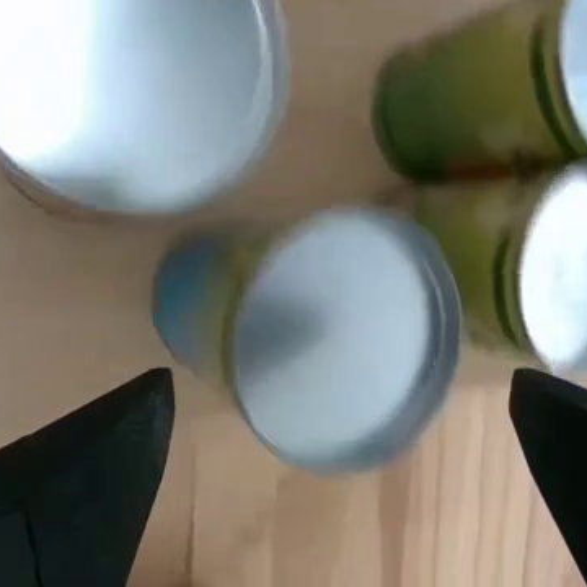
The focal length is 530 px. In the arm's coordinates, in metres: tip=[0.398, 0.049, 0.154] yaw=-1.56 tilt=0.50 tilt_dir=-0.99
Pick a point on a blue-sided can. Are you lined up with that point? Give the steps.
Blue-sided can: pixel (330, 333)
Spot straight below the gripper: (291, 358)
Error right in the image ≈ 0.012 m
Error up in the image ≈ 0.006 m
Image right, in the arm's axes = (cos(yaw), sin(yaw)) = (cos(-1.56), sin(-1.56)) = (0.011, -1.000)
Image up, in the arm's axes = (-sin(yaw), cos(yaw)) = (1.000, 0.011)
Move = error right * image right + error up * image up = 0.012 * (0.011, -1.000) + 0.006 * (1.000, 0.011) = (0.006, -0.012) m
New position = tip + move = (0.398, 0.049) + (0.006, -0.012) = (0.404, 0.037) m
Length of the move = sqrt(0.006^2 + (-0.012)^2) = 0.013 m
Lined up (within 0.02 m)? 0.013 < 0.02, so yes
